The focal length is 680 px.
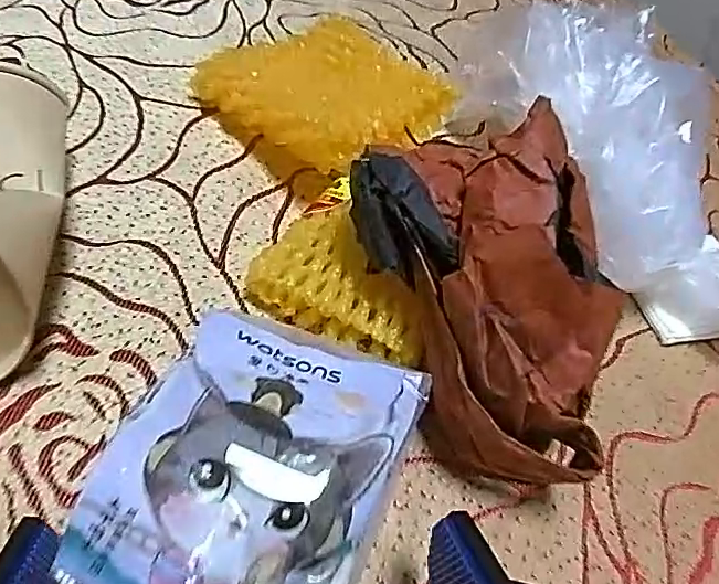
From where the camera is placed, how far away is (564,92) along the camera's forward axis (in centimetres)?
19.8

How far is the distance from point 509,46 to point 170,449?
0.174 m

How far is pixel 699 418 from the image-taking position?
185mm

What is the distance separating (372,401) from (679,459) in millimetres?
101

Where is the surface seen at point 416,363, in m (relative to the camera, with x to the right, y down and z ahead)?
(0.014, 0.017, 0.165)

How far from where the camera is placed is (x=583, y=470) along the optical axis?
137 mm

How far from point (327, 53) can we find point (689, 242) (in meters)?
0.135

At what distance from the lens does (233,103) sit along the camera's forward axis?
0.708 feet

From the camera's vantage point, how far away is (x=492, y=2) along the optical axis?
370mm

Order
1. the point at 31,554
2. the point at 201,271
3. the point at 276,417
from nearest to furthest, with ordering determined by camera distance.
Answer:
the point at 31,554 → the point at 276,417 → the point at 201,271

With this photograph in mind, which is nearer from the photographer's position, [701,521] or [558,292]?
[558,292]

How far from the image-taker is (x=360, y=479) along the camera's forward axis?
11.9 cm

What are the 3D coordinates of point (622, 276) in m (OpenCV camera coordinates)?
(0.077, -0.006, 0.187)

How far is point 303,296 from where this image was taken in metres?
0.165

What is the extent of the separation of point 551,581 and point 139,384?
0.107 metres

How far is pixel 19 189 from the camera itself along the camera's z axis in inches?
5.70

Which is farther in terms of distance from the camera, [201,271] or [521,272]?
[201,271]
